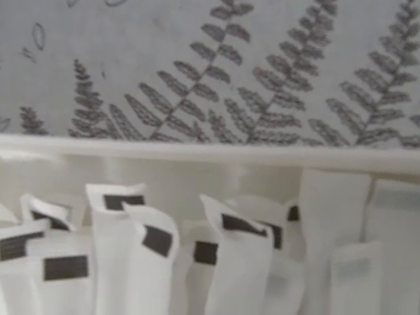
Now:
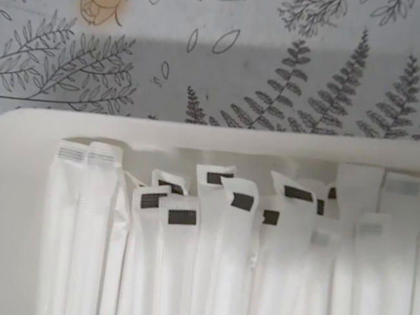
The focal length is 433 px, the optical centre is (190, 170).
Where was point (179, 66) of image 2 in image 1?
[59, 29]
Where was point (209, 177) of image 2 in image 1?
[107, 201]
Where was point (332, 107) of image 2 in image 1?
[289, 80]
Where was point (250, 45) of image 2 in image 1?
out of view
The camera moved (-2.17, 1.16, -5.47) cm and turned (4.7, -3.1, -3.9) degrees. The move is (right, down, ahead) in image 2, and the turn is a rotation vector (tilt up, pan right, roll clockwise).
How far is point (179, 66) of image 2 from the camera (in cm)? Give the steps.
Same point in image 1: (59, 29)
Lens distortion: small, but non-square pixels can throw off triangulation
Depth ≈ 17.1 cm
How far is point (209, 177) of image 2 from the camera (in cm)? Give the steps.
Same point in image 1: (107, 201)
Lens distortion: small
Corrected for the turn = (107, 201) rotated by (-4.7, 3.1, 3.9) degrees = (127, 232)
Shift in x = 127 - 209 = -82 px
Pixels from centre = 127 - 190 = -63 px
Depth = (focal length * move right - pixels from centre * move ahead) / shift = (433 * (-2.17) - (-63) * (-5.47)) / (-82) = (-939.61 - 344.61) / (-82) = -1284.22 / (-82) = 15.7 cm
